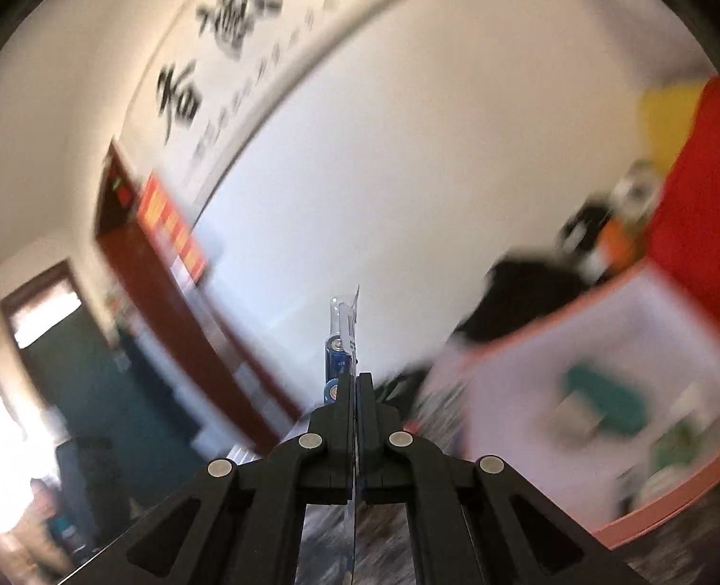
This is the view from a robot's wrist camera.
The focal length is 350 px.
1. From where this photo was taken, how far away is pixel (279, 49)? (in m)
0.633
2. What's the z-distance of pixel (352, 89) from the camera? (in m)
0.625
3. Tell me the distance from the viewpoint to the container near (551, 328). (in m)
0.403
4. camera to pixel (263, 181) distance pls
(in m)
0.821
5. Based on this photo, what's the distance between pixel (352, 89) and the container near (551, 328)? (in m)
0.616
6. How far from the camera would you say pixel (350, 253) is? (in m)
0.820
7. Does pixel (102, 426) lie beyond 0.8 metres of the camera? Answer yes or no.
Yes
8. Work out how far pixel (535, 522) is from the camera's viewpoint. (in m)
0.045
